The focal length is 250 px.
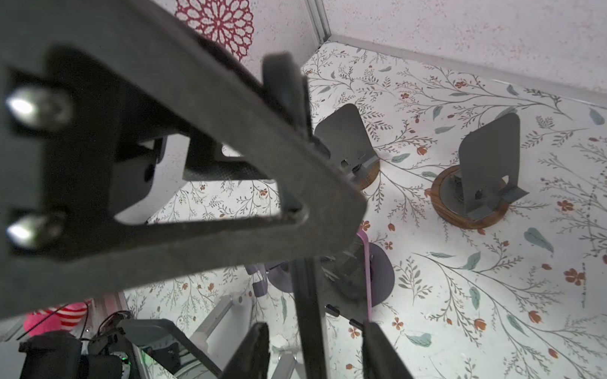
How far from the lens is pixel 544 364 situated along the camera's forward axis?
0.23m

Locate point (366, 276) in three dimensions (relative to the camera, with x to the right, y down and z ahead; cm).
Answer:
(6.3, 8.0, 24.4)

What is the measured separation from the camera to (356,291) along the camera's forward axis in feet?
0.87

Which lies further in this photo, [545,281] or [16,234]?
[545,281]

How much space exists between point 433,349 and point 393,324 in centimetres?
4.7

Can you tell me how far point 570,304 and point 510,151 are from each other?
0.16 m

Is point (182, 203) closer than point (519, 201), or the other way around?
point (519, 201)

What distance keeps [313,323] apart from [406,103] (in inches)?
18.36

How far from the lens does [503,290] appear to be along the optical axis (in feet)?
0.90

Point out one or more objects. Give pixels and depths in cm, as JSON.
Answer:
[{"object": "grey-purple phone stand", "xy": [384, 275], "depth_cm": 33.2}]

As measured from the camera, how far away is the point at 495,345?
0.835 ft

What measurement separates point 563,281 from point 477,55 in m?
0.38

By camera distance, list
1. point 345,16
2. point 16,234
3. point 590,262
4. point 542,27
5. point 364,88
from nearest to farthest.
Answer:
point 16,234, point 590,262, point 542,27, point 364,88, point 345,16

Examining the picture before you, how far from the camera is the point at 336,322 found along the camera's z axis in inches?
12.92

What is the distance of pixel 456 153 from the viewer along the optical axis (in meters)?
0.38

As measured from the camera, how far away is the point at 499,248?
0.29 m

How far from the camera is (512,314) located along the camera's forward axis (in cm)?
26.1

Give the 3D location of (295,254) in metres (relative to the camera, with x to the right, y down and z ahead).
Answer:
(-0.002, 0.015, 0.062)
